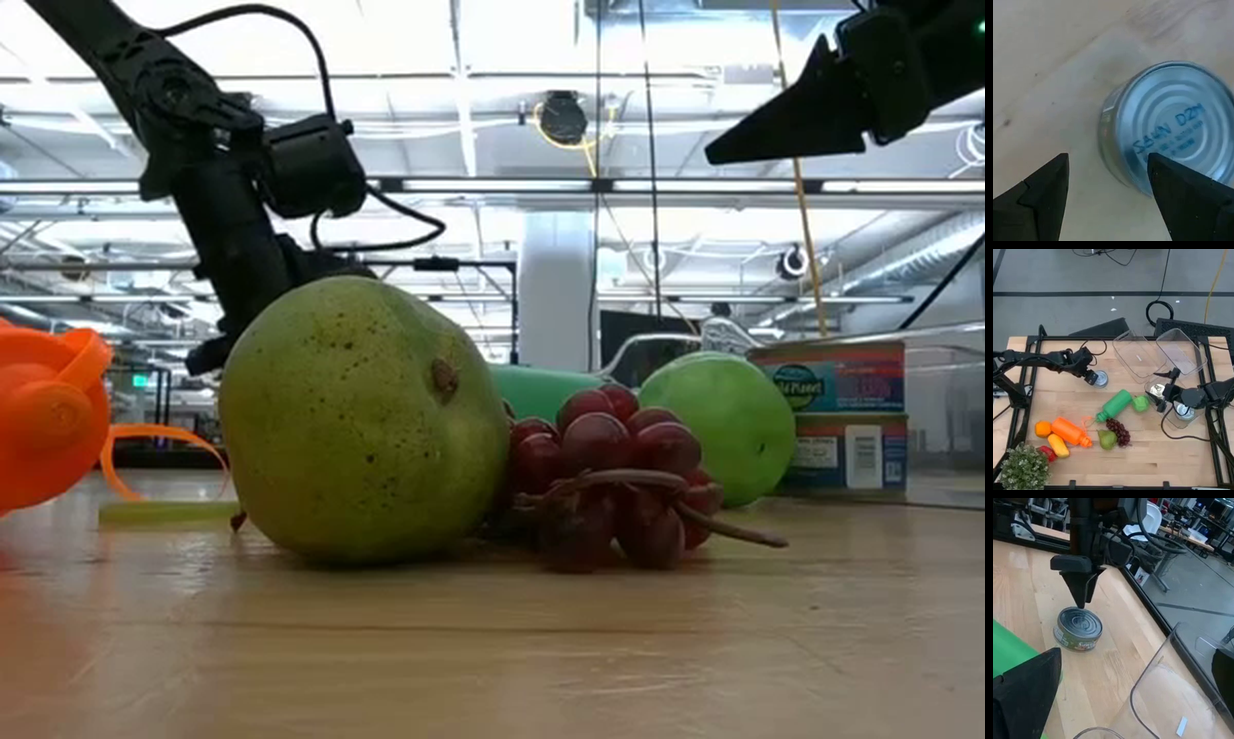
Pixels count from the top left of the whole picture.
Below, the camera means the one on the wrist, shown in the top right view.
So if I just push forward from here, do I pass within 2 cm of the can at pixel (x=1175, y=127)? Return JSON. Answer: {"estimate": false}
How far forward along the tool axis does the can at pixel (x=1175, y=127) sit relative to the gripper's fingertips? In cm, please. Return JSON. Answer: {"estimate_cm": 1.7}
